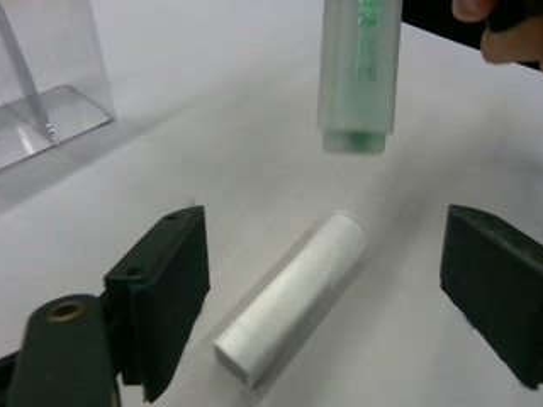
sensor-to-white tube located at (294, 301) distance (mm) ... 154
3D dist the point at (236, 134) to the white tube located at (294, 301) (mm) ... 141
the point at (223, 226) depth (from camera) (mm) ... 203
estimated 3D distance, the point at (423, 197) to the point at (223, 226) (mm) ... 131
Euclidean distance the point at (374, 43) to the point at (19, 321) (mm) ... 175
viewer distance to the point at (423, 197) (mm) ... 235
